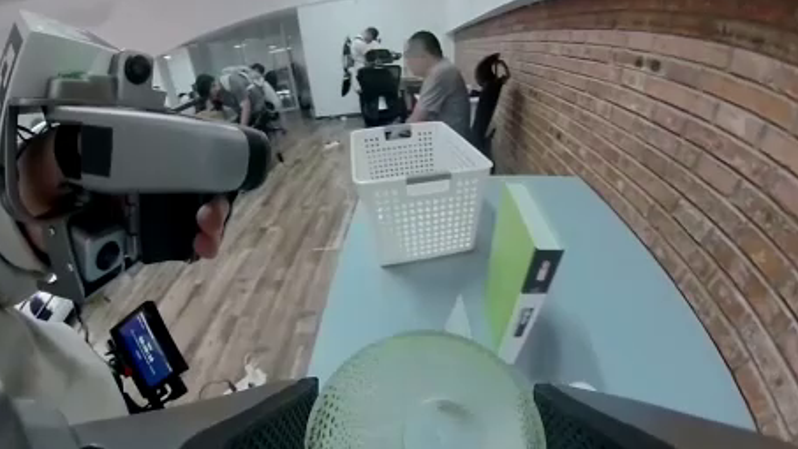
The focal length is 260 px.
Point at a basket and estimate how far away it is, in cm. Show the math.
Pixel: (418, 175)
Opposite edges: (359, 199), (481, 180)
Size in the image = √((481 − 359)² + (199 − 180)²) = 123 px
True size ≈ 22.5 cm
Depth = focal length × true size ÷ size in the image = 260 × 22.5 ÷ 123 = 47.6 cm
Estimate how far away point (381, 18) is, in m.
3.34
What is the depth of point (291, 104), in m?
4.45
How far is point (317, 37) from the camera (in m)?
3.50
